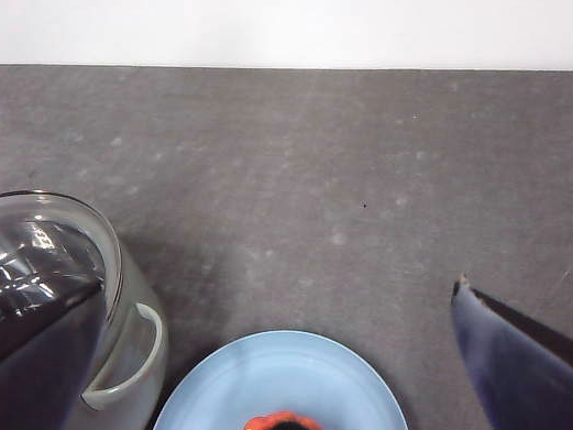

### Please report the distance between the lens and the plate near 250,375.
About 17.2 in from the camera.

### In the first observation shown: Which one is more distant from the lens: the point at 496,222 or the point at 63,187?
Probably the point at 63,187.

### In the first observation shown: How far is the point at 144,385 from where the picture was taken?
It's 14.8 in away.

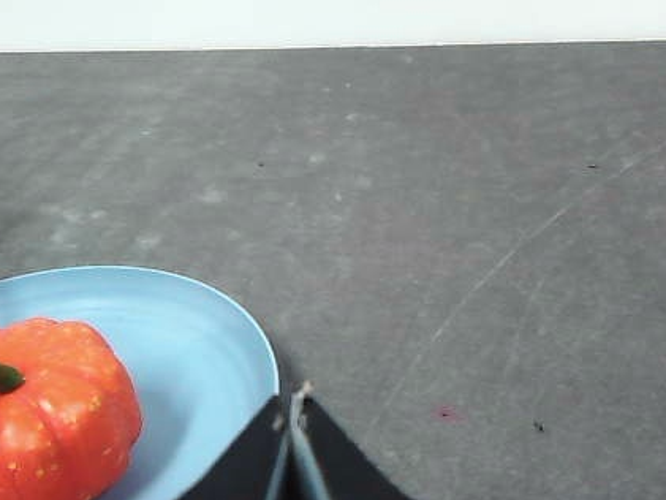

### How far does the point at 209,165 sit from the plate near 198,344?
Somewhere around 8.5 in.

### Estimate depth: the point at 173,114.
Somewhere near 23.9 in.

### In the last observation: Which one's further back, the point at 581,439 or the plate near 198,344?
I think the plate near 198,344.

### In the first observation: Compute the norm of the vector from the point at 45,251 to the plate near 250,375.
About 8.4 in, straight-line.

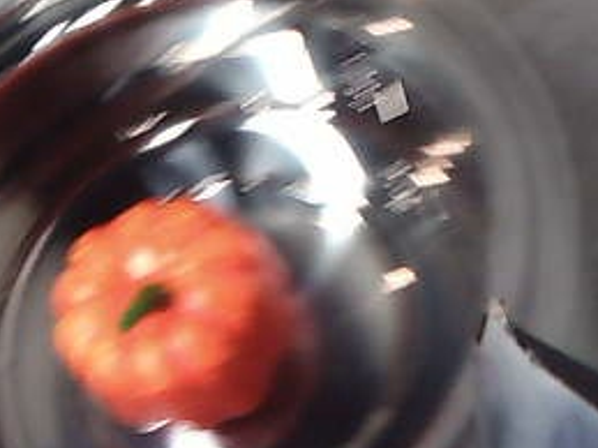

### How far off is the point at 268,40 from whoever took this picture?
Close to 14.5 in.

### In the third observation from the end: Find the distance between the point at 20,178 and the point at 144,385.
I get 16.9 in.

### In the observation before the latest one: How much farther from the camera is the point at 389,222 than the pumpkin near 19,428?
Estimated 8.3 in.

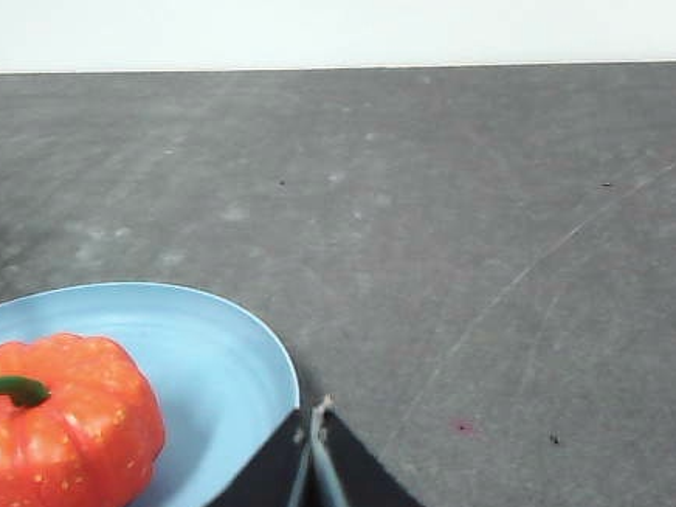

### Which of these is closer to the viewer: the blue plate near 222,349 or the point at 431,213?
The blue plate near 222,349, I think.

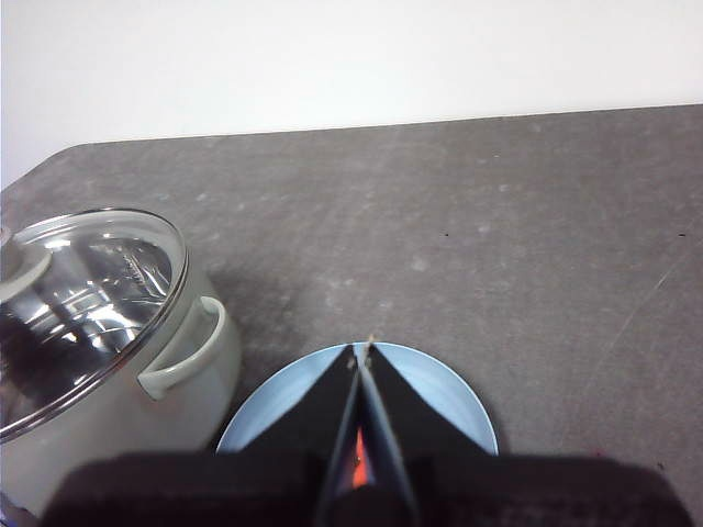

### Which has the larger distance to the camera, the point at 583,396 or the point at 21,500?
The point at 583,396 is the farther one.

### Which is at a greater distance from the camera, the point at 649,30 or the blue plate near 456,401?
I think the point at 649,30.

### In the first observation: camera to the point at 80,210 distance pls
16.4 in, roughly.

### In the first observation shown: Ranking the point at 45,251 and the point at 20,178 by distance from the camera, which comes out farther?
Farther: the point at 20,178

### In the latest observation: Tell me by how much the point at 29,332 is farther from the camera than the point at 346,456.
12.7 in.

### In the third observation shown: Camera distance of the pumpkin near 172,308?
I'd say 13.1 in.

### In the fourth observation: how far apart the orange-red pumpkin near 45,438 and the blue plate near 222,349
It's about 4.6 in.

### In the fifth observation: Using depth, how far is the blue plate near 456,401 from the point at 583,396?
Around 3.7 in, point to point.

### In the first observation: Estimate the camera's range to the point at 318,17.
That's 28.3 in.

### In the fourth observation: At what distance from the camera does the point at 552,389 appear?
I'd say 12.3 in.

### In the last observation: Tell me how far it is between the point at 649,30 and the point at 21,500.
Best guess: 30.9 in.

